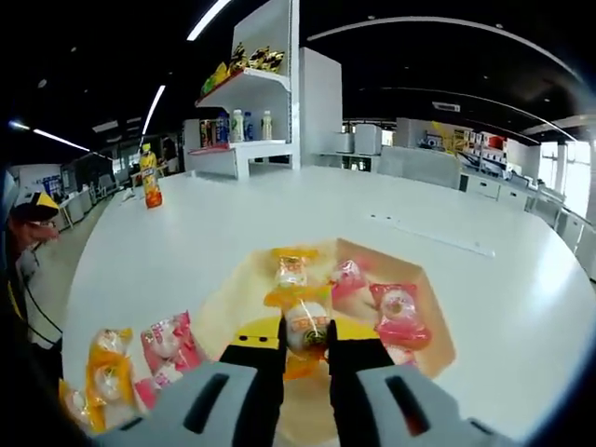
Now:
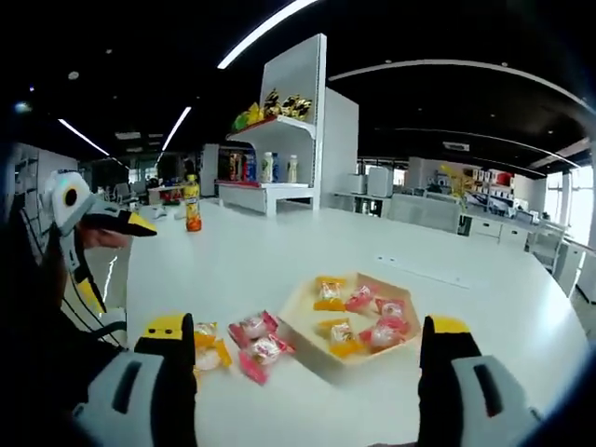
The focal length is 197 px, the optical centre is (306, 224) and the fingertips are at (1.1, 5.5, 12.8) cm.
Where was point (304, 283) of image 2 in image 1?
[251, 261]
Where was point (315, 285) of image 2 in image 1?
[269, 263]
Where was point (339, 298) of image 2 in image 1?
[305, 285]
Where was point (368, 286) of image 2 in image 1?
[356, 260]
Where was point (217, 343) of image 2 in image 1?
[124, 361]
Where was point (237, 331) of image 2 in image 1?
[145, 346]
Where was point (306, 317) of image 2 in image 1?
[252, 319]
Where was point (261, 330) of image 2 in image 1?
[171, 346]
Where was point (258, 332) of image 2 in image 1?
[169, 350]
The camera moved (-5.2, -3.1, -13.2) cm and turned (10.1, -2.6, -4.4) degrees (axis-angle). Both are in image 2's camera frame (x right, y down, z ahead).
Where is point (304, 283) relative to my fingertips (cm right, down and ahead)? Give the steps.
In image 1: (251, 261)
Lens distortion: small
With the camera's turn undone = (251, 261) rotated by (-10.1, 2.6, 4.4) degrees = (254, 294)
Shift in x = 254 - 304 = -50 px
Pixels from centre = 254 - 306 = -52 px
Depth = (focal length × move right - pixels from centre × move ahead) / shift = (197 × (-5.2) - (-52) × (-13.2)) / (-50) = (-1024.4 - 686.4) / (-50) = -1710.8 / (-50) = 34.2 cm
Right of the camera ≈ -0.4 cm
Down from the camera ≈ 10.6 cm
From the fingertips = (right, down, depth) - fingertips = (-0.4, 10.6, 34.2) - (1.1, 5.5, 12.8) = (-1.5, 5.1, 21.4) cm
Between the fingers? no
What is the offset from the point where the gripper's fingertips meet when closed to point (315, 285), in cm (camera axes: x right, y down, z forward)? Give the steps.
In image 1: (269, 263)
Lens distortion: small
With the camera's turn undone = (269, 263) rotated by (-10.1, 2.6, 4.4) degrees = (272, 297)
Shift in x = 272 - 315 = -43 px
Pixels from centre = 272 - 306 = -34 px
Depth = (focal length × move right - pixels from centre × move ahead) / shift = (197 × (-5.2) - (-34) × (-13.2)) / (-43) = (-1024.4 - 448.8) / (-43) = -1473.2 / (-43) = 34.3 cm
Right of the camera ≈ 1.6 cm
Down from the camera ≈ 11.0 cm
From the fingertips = (right, down, depth) - fingertips = (1.6, 11.0, 34.3) - (1.1, 5.5, 12.8) = (0.5, 5.5, 21.5) cm
Between the fingers? no
